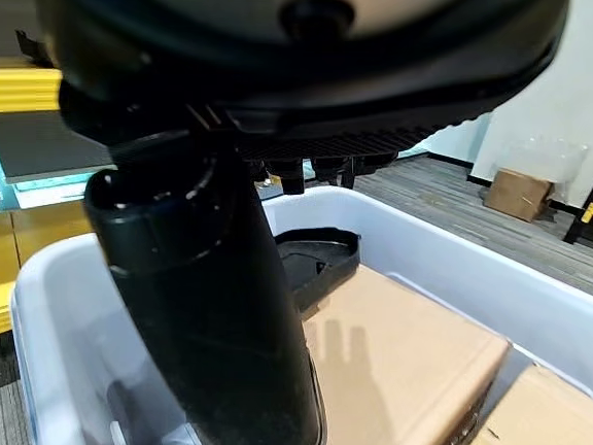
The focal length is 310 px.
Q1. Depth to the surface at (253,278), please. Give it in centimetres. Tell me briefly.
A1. The camera depth at the surface at (253,278) is 6.9 centimetres.

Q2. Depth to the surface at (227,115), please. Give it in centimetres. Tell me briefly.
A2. The camera depth at the surface at (227,115) is 5.6 centimetres.

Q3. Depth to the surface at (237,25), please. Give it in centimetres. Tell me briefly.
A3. The camera depth at the surface at (237,25) is 4.5 centimetres.

